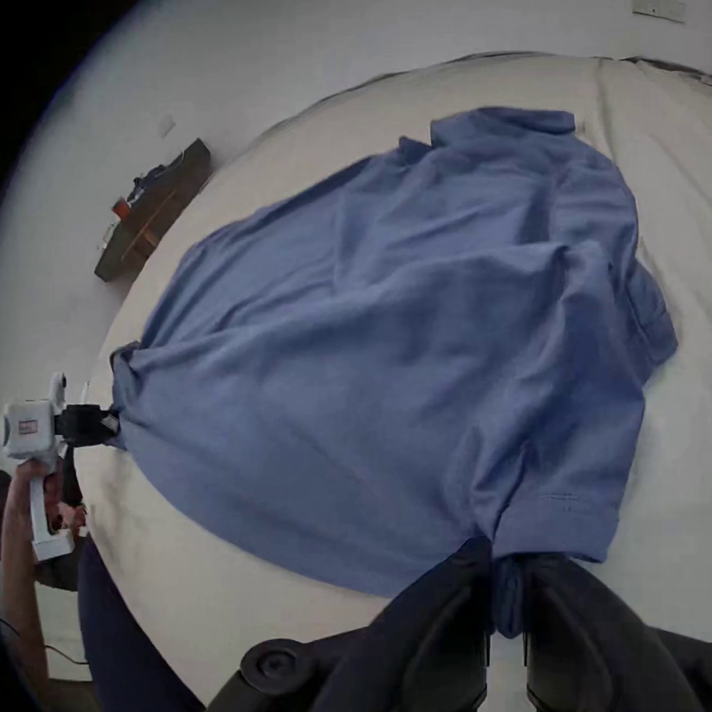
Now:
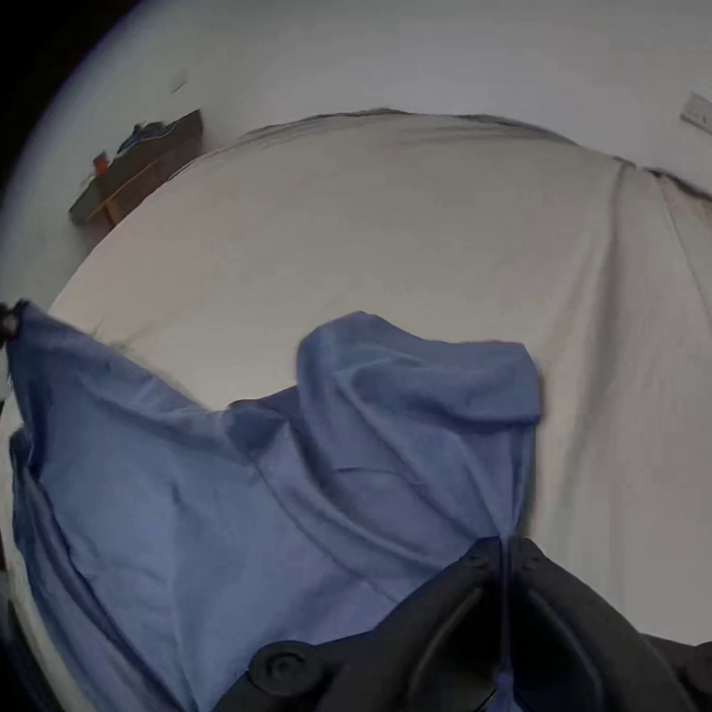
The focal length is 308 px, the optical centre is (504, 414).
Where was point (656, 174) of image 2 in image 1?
[633, 61]
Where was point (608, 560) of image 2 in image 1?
[656, 164]
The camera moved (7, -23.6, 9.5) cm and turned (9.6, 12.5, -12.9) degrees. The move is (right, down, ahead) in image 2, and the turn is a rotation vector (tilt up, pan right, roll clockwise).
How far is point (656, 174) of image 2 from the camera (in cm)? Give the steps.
In image 1: (633, 61)
Lens distortion: too large to triangulate
Estimated depth ≈ 66.2 cm
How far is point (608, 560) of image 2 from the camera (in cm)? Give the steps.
In image 1: (656, 164)
Lens distortion: too large to triangulate
Estimated depth ≈ 15.5 cm
